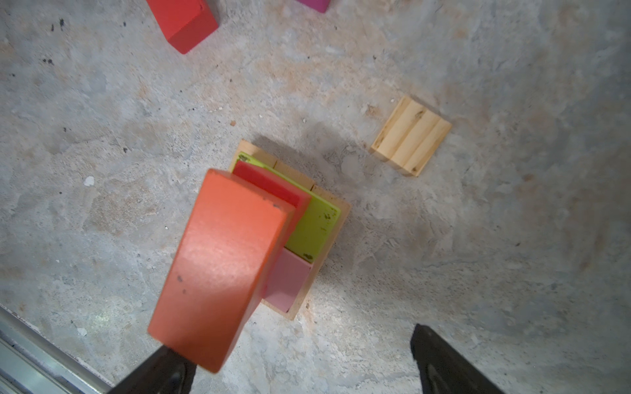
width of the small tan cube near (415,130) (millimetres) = 29
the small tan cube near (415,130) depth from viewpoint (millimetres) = 117
